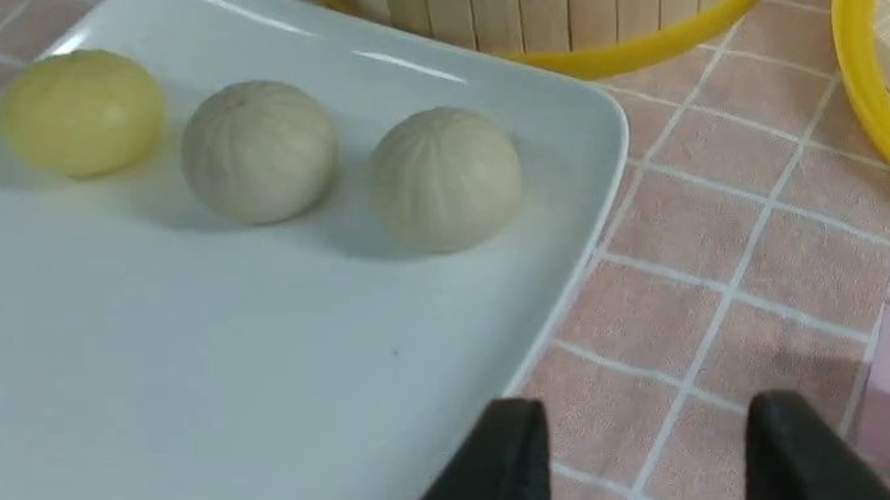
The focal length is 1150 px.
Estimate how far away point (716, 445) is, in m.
0.343
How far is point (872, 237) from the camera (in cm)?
39.6
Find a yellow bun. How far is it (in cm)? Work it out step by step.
Location: (84, 103)
Edges: (80, 50), (80, 177)
Span in pixels = 177 - 50 = 127 px
Real span ≈ 4.6 cm
Distance from the camera = focal length · real span / span in pixels = 1150 · 4.6 / 127 = 41.7 cm
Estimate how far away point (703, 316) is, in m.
0.376
